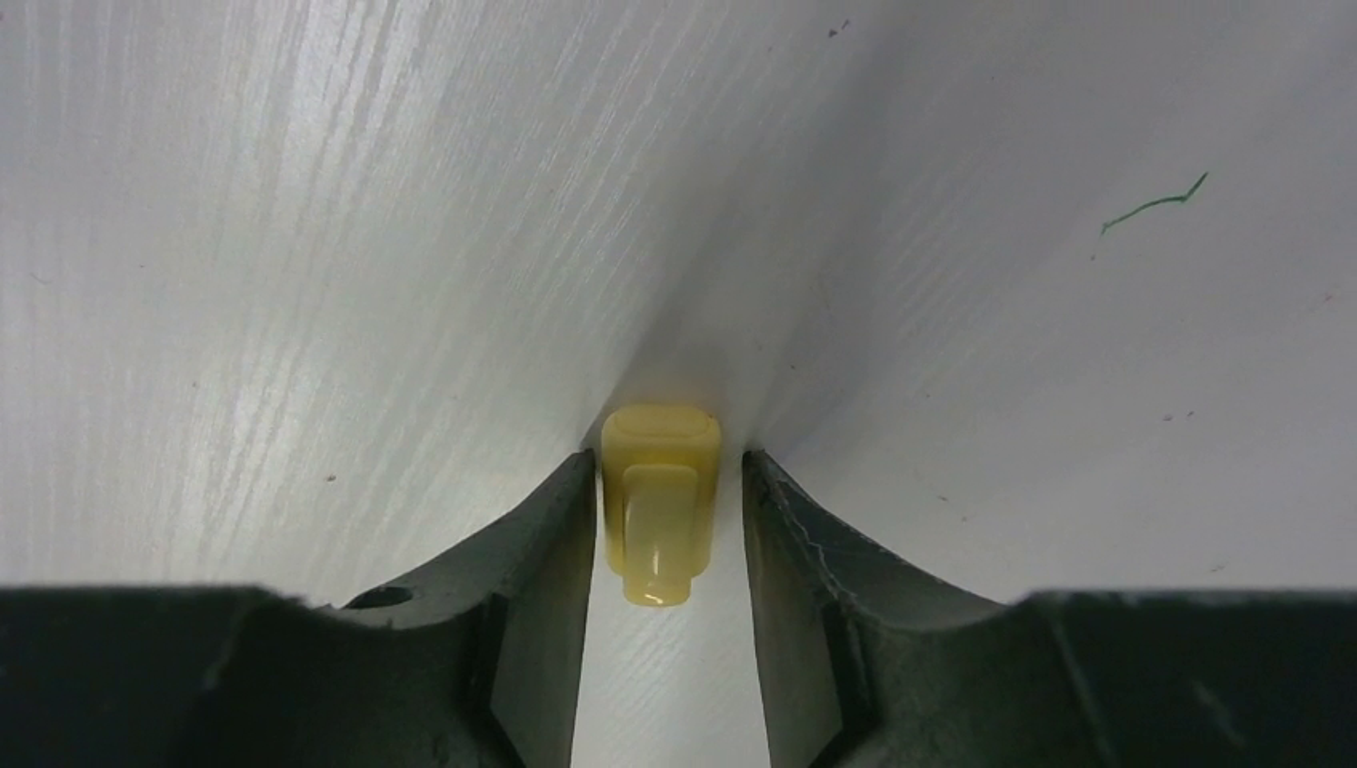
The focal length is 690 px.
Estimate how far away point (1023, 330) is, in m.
0.131
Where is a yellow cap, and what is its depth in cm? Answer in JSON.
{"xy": [661, 439], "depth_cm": 13.4}
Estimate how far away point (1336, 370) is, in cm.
13.6
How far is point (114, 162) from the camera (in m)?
0.113
